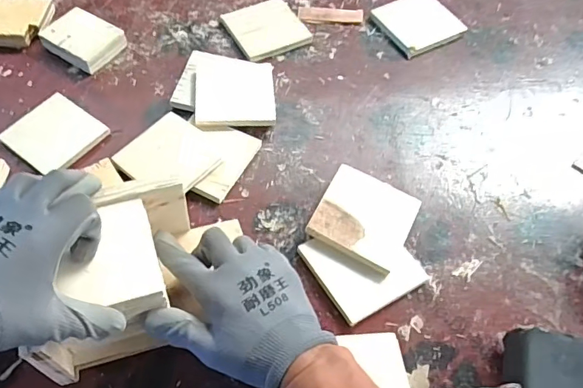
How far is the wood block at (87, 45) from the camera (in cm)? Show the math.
Opposite edges: (53, 21), (115, 58)
Real span ≈ 9.2 cm
Span in pixels = √((115 - 53)² + (58 - 21)²) = 72 px
Focal length ≈ 470 px
Distance from the camera = focal length × real span / span in pixels = 470 × 9.2 / 72 = 60.1 cm
